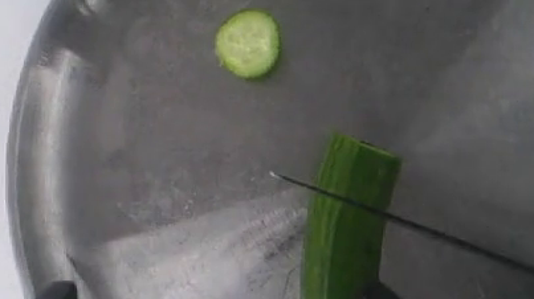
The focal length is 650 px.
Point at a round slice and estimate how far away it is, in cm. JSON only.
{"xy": [247, 39], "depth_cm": 23.4}
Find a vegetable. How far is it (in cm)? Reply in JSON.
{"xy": [345, 234], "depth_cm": 20.5}
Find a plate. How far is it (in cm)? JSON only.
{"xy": [451, 5], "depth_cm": 23.6}
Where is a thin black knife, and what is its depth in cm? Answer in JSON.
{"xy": [388, 217], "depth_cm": 22.4}
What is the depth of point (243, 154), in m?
0.234
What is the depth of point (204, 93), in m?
0.238
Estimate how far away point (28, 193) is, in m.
0.235
